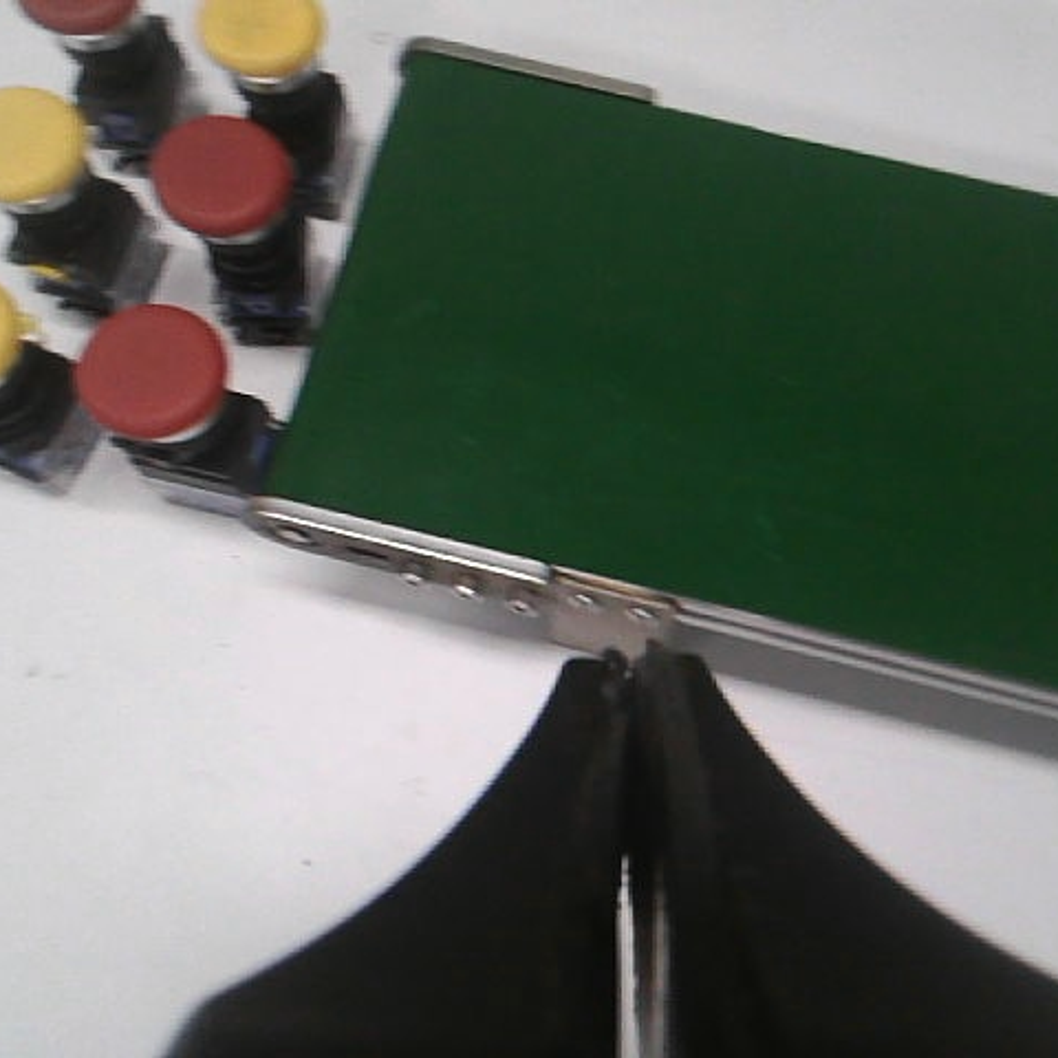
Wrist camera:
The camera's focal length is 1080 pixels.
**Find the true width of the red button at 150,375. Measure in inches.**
1.5 inches

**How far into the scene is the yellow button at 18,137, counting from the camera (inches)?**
11.9 inches

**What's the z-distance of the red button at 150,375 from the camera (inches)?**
11.0 inches

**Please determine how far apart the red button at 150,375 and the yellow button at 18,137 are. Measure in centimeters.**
8.6 centimeters

